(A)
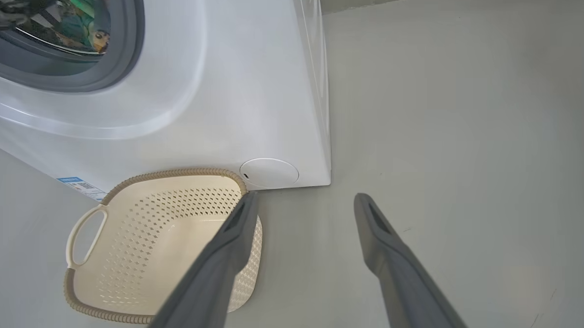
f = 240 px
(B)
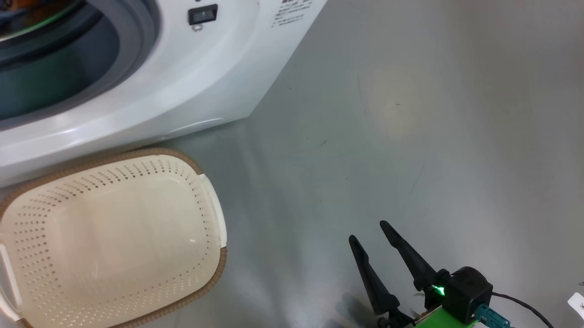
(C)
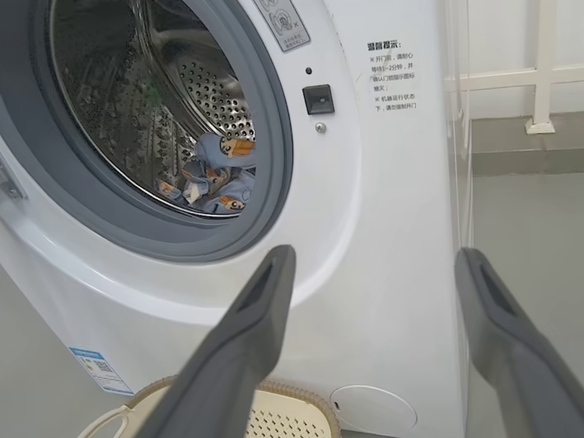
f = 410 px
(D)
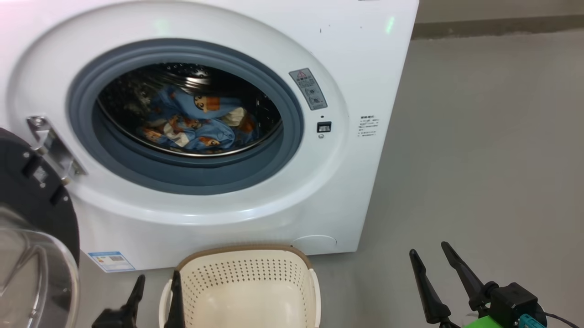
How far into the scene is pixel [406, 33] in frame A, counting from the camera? Approximately 0.712 metres.
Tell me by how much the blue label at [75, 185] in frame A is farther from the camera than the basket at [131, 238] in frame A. Approximately 0.068 metres.
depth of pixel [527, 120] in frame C Approximately 1.012 metres.
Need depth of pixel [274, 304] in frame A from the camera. Approximately 0.373 metres.
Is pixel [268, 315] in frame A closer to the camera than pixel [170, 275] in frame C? Yep.
